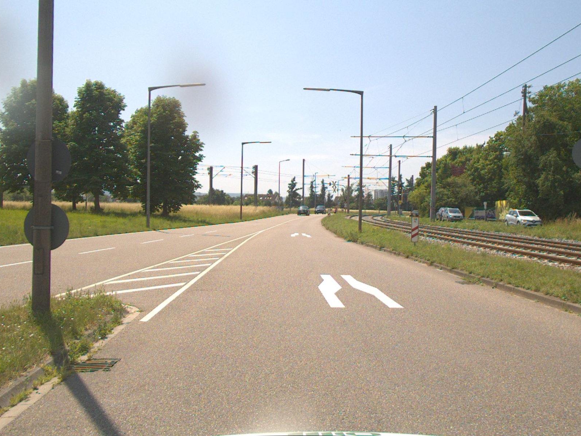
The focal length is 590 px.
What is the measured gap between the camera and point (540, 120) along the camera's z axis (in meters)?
47.9

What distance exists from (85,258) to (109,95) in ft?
115

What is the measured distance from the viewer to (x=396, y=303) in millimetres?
10282

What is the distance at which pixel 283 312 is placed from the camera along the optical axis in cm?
914

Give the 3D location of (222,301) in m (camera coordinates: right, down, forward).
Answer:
(-1.17, 1.37, 10.16)

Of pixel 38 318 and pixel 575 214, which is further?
pixel 575 214

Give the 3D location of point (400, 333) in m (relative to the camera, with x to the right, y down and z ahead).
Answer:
(1.45, 1.45, 7.67)

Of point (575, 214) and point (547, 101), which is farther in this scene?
point (547, 101)

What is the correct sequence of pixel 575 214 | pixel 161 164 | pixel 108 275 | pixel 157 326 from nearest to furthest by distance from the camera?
pixel 157 326, pixel 108 275, pixel 575 214, pixel 161 164

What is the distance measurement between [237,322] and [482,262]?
30.9 ft

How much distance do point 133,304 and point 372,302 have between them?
4.09 m

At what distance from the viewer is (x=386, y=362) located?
6193 mm

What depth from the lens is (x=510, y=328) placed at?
26.4 ft

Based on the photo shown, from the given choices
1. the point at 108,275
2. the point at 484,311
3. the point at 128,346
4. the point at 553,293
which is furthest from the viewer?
the point at 108,275

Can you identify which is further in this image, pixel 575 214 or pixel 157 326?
pixel 575 214

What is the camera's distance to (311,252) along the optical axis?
74.1 feet

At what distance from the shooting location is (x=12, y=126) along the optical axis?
5063 centimetres

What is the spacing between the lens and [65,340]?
6513 mm

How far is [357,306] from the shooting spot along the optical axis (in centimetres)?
982

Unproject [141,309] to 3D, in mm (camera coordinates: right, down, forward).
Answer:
(-2323, 1351, 9189)

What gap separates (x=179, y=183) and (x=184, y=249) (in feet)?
104

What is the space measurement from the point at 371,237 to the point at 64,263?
59.8ft

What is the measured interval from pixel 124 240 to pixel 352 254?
10.7 meters
